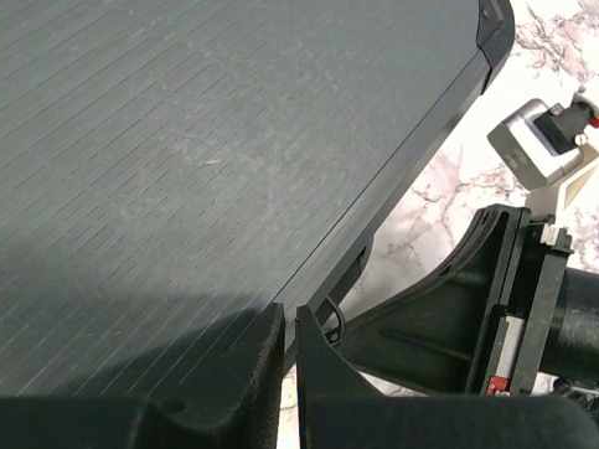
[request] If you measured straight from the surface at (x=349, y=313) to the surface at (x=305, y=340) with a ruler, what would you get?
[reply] A string stretched from the surface at (x=349, y=313) to the surface at (x=305, y=340) would measure 195 mm.
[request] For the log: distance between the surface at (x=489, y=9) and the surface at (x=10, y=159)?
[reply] As the crow flies, the surface at (x=489, y=9) to the surface at (x=10, y=159) is 215 mm.
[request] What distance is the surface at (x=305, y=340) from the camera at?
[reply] The distance from the camera to the surface at (x=305, y=340) comes out to 111 mm.
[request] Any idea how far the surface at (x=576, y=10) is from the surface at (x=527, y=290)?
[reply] Taking depth into account, the surface at (x=576, y=10) and the surface at (x=527, y=290) are 426 mm apart.
